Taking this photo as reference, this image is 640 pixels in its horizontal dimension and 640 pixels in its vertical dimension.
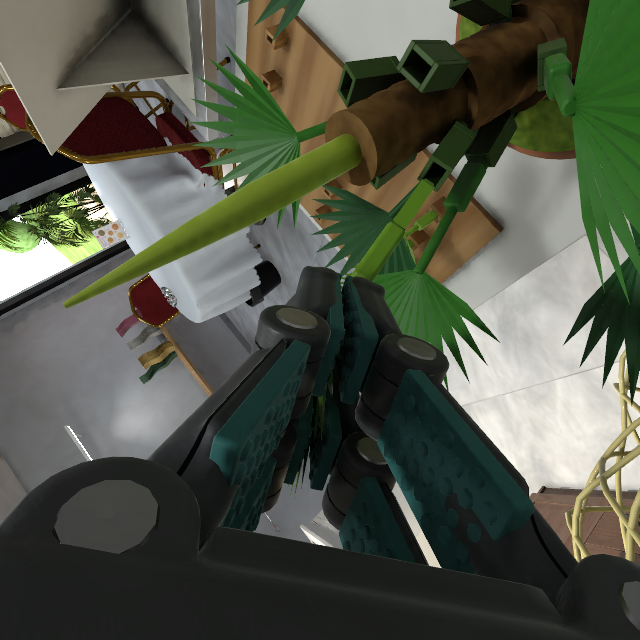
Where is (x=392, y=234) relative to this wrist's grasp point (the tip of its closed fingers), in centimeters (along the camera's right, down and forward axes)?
(2.7, -4.6, 2.5)

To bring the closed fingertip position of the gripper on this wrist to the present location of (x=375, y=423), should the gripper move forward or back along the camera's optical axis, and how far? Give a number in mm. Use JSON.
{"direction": "back", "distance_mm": 39}

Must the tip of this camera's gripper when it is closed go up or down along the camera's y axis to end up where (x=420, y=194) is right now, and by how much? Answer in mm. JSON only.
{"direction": "up", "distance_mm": 64}

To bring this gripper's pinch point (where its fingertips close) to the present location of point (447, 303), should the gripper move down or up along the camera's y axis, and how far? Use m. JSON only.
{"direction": "up", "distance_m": 0.022}

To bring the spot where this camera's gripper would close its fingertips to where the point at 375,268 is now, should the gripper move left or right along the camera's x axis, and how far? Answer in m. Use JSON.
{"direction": "right", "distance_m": 0.019}

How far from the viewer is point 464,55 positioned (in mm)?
181

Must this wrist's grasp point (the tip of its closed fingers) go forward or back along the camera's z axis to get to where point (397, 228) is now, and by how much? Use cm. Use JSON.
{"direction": "forward", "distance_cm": 2.6}

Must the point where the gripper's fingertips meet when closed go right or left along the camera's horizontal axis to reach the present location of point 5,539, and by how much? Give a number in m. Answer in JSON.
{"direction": "left", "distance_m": 0.026}

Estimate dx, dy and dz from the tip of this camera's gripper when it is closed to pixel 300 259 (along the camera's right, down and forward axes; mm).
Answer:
(-131, -415, 2519)

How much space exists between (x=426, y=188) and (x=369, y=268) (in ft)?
0.150

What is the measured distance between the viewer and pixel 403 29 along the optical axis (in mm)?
428

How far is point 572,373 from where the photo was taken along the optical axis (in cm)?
146.7

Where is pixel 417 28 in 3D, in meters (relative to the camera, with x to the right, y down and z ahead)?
(0.102, -0.304, 0.415)

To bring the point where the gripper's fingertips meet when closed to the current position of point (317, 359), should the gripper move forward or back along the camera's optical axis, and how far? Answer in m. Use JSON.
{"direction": "back", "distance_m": 0.043}

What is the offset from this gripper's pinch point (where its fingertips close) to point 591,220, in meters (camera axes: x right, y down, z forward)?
(0.088, -0.046, 0.003)

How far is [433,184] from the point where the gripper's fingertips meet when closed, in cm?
9.1

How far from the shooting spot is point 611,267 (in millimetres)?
1145

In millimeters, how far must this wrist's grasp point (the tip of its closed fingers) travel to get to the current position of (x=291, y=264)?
2710
